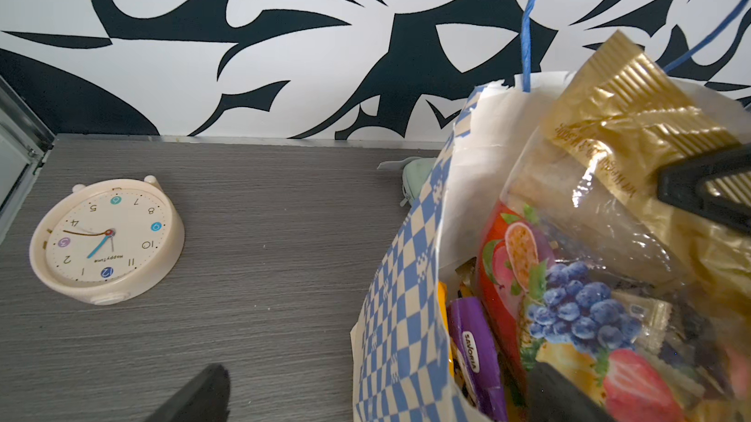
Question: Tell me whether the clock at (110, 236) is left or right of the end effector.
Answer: left

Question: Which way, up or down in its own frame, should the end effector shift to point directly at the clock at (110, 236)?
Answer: down

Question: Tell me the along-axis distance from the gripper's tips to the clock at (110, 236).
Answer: 0.218 metres

